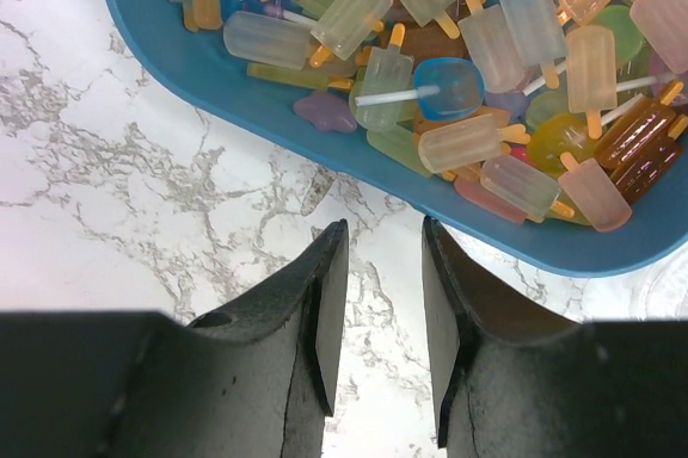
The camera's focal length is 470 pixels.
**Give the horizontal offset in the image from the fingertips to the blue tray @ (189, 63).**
60 mm left

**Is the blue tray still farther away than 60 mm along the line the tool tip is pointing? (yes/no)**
no

